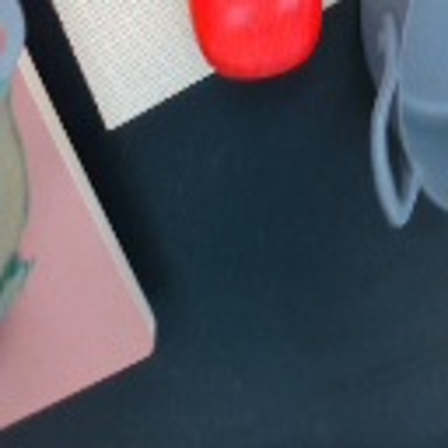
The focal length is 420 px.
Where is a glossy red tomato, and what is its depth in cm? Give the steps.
Position in the image: (243, 40)
Opposite edges: (197, 40), (316, 40)
Size in the image = 316 − 197 = 119 px
Actual size ≈ 4.9 cm
Distance = focal length × actual size / size in the image = 420 × 4.9 / 119 = 17.3 cm
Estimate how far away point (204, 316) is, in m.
0.27
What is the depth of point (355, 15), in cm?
19.9
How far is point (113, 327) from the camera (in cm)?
23.1
